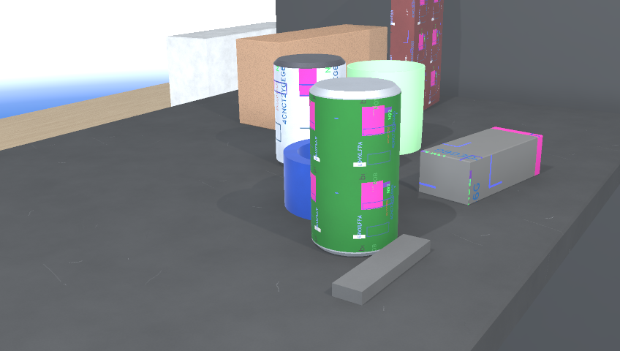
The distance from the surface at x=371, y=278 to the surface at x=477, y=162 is 7.9 inches.
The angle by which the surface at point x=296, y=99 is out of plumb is 0 deg.
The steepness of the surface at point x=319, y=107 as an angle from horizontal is 90 deg.
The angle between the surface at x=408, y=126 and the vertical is 1 deg.
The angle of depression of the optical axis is 18 deg.
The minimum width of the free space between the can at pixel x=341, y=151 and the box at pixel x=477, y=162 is 3.7 inches.
